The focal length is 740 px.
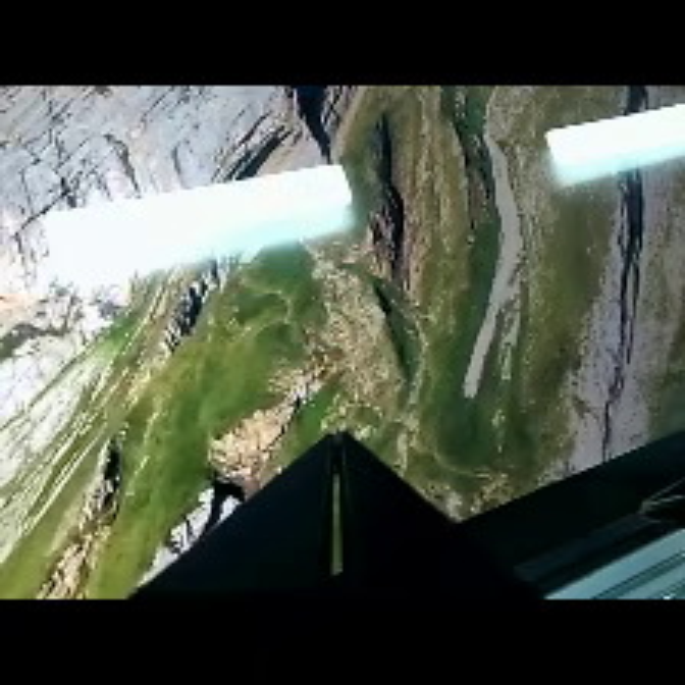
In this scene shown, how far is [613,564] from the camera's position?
48.5 cm

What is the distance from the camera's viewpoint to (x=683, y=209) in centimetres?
49.1
